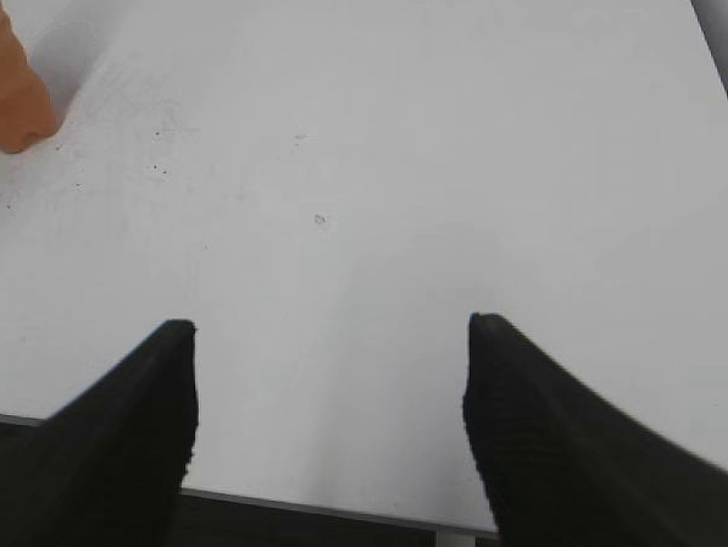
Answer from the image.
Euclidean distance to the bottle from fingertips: 401 millimeters.
